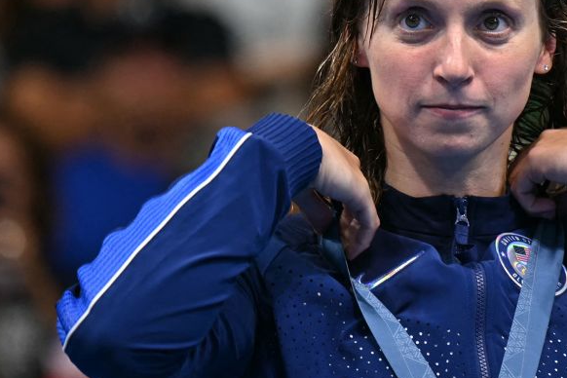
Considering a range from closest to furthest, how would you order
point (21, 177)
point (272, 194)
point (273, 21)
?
point (272, 194) < point (21, 177) < point (273, 21)

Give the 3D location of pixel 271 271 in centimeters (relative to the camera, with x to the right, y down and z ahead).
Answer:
(-2, 12, 567)

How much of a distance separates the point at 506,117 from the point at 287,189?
0.39 metres

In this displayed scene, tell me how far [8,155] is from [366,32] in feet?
26.7

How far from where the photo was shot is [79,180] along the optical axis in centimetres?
1435

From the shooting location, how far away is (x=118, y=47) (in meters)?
15.3

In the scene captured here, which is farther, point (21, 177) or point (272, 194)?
point (21, 177)

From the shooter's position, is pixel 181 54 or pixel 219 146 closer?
pixel 219 146

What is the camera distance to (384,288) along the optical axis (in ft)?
18.4

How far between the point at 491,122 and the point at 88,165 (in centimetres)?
885

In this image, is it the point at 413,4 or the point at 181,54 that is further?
the point at 181,54

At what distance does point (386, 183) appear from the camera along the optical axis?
5.95m

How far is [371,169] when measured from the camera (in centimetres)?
606

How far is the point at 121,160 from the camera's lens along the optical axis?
14.6 metres

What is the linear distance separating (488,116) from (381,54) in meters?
0.19

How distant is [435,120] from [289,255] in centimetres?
32

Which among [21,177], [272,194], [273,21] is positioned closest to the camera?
[272,194]

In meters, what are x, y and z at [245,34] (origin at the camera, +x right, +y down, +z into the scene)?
(-0.16, -0.67, 16.34)

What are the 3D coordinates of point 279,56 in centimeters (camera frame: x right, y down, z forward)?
(-2, -55, 1568)

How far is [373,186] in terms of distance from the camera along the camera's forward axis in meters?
5.97

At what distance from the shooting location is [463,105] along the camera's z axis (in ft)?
18.4

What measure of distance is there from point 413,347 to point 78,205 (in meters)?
8.85

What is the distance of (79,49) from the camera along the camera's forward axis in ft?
50.7
